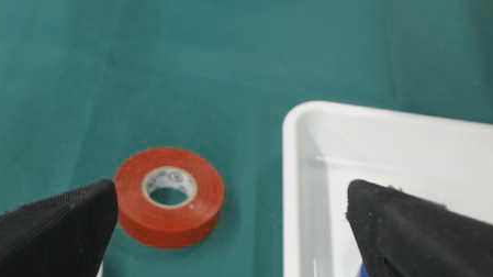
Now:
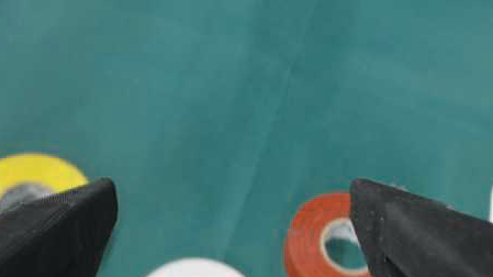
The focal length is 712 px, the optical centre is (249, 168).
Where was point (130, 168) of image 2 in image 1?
out of view
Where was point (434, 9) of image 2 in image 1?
[229, 1]
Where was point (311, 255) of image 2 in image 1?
[136, 200]
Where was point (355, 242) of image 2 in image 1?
[177, 189]
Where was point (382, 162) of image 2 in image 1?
[195, 124]
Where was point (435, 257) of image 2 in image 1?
on the gripper
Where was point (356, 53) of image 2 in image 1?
[163, 43]
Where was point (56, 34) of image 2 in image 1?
out of view
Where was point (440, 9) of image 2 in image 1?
[235, 0]
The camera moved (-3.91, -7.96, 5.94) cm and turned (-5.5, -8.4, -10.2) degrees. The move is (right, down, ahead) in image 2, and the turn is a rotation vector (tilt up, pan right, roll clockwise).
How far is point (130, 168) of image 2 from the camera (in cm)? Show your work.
In image 1: out of view, so can't triangulate
Depth ≈ 43.7 cm
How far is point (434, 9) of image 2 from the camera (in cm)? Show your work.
In image 1: (229, 1)
Lens distortion: small
With the camera's turn undone = (229, 1) rotated by (5.5, 8.4, 10.2) degrees = (372, -66)
Disparity in y = -66 - 9 = -75 px
Pixels from centre = -66 - 168 = -234 px
Depth = (focal length · move down - pixels from centre · move ahead) / disparity = (712 · (-7.96) - (-234) · 5.94) / (-75) = (-5667.52 - (-1389.96)) / (-75) = -4277.56 / (-75) = 57.0 cm
